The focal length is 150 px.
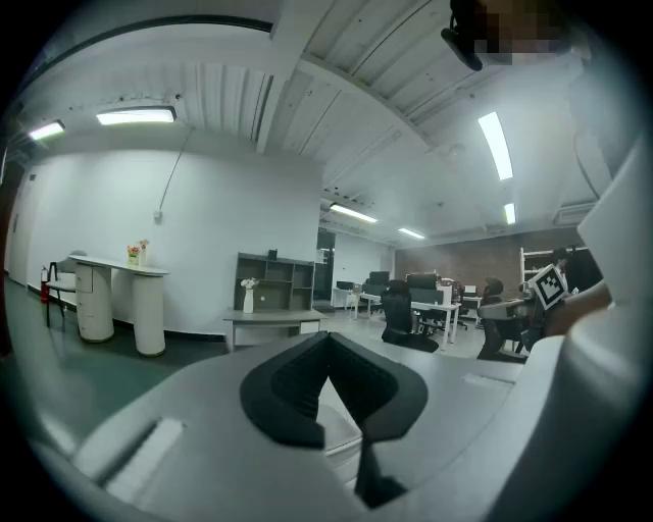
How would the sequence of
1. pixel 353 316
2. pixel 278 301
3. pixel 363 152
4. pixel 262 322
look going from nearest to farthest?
pixel 262 322, pixel 278 301, pixel 363 152, pixel 353 316

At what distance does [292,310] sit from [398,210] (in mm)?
3019

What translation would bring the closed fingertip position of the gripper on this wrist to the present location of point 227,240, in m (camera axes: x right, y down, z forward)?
(-0.947, -0.240, 1.208)

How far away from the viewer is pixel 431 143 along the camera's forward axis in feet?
4.552

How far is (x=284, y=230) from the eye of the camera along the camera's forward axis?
5.412 feet

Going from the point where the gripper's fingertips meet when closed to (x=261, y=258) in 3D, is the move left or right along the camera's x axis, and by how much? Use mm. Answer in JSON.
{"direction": "left", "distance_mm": 632}

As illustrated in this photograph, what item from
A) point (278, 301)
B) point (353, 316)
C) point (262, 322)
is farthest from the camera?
point (353, 316)

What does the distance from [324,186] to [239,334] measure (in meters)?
2.596

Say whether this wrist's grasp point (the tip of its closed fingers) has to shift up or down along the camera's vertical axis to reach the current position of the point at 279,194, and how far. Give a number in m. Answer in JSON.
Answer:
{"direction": "up", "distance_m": 0.816}

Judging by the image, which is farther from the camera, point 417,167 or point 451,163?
point 417,167

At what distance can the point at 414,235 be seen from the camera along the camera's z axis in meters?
3.723

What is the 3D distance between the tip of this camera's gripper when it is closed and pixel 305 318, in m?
1.307

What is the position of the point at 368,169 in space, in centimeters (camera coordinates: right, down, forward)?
(67.4, -138.3, 210.6)

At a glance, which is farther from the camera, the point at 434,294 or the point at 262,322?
the point at 434,294

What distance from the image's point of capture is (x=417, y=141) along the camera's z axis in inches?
55.18

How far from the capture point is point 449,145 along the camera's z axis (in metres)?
1.295

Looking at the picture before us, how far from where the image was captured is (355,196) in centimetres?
284.1

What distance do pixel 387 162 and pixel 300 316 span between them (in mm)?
2300

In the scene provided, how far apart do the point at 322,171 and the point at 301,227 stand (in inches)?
38.33

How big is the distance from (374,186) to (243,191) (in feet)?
6.923

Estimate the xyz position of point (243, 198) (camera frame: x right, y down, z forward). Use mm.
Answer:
(-855, -644, 1433)

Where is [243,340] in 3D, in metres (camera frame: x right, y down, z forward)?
(-0.803, 0.796, 1.303)

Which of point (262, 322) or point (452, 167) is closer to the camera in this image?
point (262, 322)

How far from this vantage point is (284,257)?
1.618m

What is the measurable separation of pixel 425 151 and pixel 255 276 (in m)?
2.558

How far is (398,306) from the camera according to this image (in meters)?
1.501

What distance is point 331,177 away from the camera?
2390 mm
